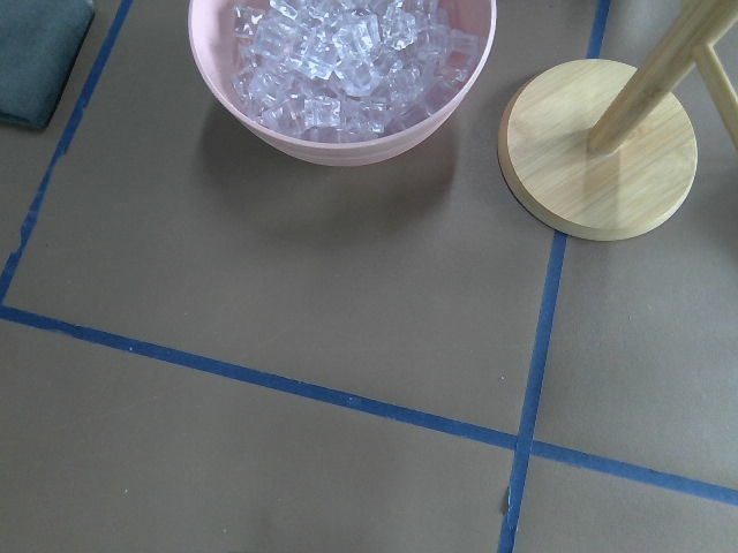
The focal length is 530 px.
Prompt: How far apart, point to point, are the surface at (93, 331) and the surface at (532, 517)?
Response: 13.2 inches.

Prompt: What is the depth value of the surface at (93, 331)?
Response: 15.5 inches.

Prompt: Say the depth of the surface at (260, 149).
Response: 16.7 inches.

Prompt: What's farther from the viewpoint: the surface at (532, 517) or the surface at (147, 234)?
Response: The surface at (147, 234).

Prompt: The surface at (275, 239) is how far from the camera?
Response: 16.0 inches.

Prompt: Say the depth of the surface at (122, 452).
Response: 14.6 inches.

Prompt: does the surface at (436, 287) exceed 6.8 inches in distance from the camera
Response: Yes.

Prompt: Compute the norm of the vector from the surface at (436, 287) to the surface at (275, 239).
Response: 5.0 inches.

